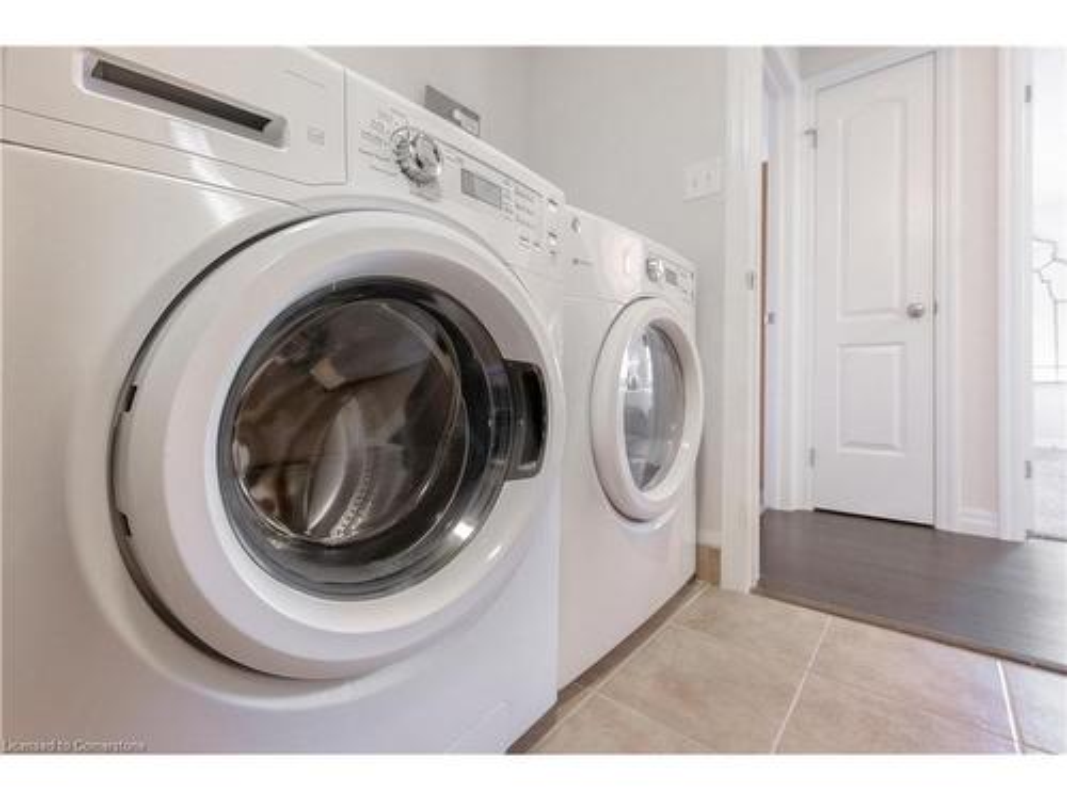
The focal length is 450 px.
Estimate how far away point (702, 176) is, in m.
1.194
